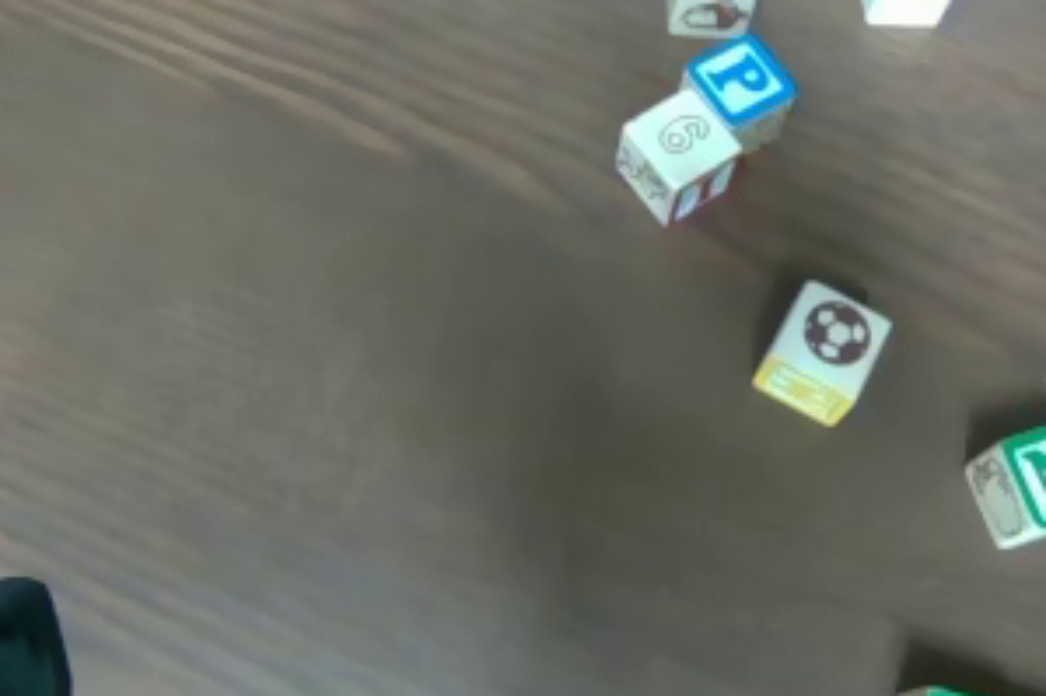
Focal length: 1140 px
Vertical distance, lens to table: 357 mm
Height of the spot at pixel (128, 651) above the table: 0 mm
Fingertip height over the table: 257 mm
